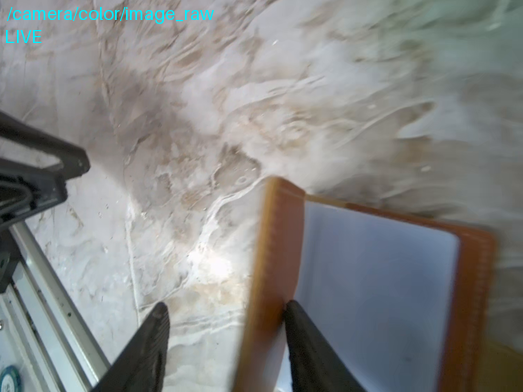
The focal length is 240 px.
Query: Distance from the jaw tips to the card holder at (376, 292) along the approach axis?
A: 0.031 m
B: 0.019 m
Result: B
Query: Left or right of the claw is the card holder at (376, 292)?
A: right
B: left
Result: A
